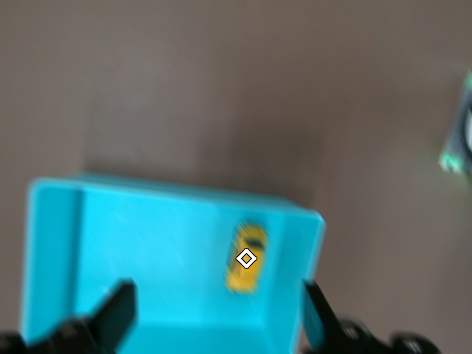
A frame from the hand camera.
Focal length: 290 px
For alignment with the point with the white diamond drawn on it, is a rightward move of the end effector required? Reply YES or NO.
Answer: YES.
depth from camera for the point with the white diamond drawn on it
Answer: Around 40.3 cm.
